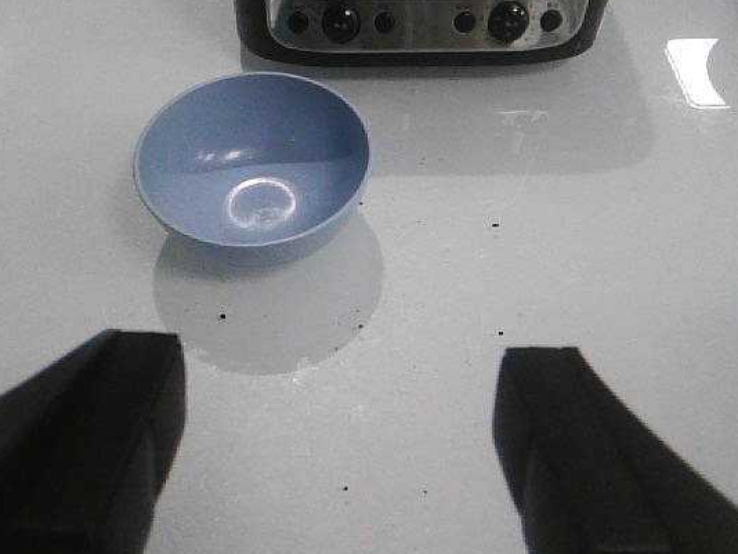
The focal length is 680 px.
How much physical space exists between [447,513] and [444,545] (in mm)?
14

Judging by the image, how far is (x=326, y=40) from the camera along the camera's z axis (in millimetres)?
467

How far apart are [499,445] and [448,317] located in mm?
278

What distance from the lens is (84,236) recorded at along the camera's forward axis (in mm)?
414

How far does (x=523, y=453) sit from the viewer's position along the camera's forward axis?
98 mm

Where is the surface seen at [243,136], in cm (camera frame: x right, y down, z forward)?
(-8.1, -9.1, 43.3)

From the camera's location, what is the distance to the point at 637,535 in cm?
7.5

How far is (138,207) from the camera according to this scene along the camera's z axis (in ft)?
1.404

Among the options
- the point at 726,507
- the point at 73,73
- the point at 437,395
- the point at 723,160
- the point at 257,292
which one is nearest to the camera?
the point at 726,507

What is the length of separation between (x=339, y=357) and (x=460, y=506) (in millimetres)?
97

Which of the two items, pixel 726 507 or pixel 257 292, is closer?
pixel 726 507

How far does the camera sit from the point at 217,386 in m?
0.362

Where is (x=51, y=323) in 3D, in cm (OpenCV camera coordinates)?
(-17.8, 2.6, 38.1)

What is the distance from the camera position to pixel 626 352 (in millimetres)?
380

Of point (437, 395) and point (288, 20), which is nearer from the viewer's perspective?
point (437, 395)

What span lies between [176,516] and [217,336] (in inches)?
3.72

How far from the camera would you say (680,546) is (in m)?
0.074

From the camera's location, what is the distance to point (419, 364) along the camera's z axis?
373mm

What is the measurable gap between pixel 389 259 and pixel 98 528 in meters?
0.339

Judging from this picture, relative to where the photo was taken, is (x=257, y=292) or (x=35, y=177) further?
(x=35, y=177)

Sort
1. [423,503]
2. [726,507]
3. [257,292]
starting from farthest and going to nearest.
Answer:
[257,292]
[423,503]
[726,507]

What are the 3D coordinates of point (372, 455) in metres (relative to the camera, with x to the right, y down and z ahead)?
(0.002, 0.088, 0.345)

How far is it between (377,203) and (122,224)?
161mm
